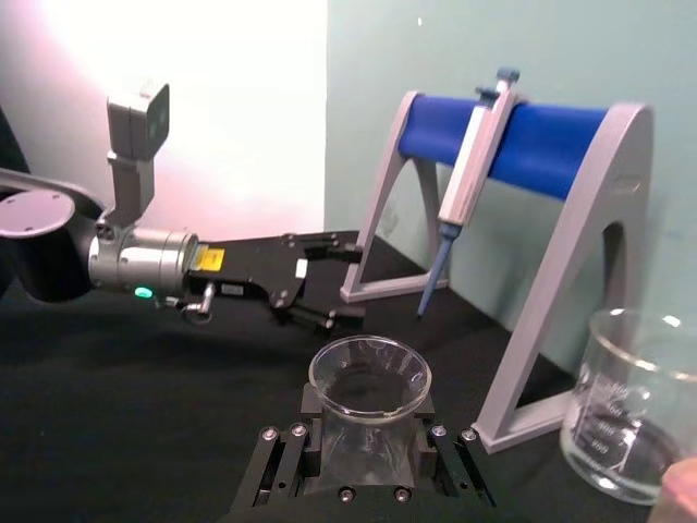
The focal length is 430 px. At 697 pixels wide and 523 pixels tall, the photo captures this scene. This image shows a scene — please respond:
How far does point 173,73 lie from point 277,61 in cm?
22.0

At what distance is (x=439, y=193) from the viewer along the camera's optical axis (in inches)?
24.10

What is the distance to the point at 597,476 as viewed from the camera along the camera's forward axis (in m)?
0.319

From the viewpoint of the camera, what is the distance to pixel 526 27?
0.458m

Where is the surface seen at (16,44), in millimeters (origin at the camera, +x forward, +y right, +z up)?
(799, -617, 409)

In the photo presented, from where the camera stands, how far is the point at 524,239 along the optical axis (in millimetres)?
500

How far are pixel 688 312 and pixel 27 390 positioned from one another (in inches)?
22.76

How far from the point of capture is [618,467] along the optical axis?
30.7 cm

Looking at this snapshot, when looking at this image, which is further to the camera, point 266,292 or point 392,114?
point 392,114

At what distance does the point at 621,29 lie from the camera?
366mm

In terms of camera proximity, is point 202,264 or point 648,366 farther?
point 202,264

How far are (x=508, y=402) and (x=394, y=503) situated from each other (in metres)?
0.274

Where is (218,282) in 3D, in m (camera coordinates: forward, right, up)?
(0.349, -0.104, -0.017)

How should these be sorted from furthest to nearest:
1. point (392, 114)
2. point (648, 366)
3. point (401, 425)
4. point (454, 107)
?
point (392, 114)
point (454, 107)
point (648, 366)
point (401, 425)

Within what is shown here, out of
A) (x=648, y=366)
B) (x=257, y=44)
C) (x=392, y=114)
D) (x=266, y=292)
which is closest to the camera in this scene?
(x=648, y=366)

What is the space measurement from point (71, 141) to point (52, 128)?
3.9cm

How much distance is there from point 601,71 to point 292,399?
0.413 meters

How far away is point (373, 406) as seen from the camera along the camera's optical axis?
16.3cm

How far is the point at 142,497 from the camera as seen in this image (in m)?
0.298

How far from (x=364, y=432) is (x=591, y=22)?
1.420 ft

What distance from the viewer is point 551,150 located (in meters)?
0.331

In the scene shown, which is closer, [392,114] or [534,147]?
[534,147]

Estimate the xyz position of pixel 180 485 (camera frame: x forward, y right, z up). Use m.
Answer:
(0.308, -0.120, -0.162)
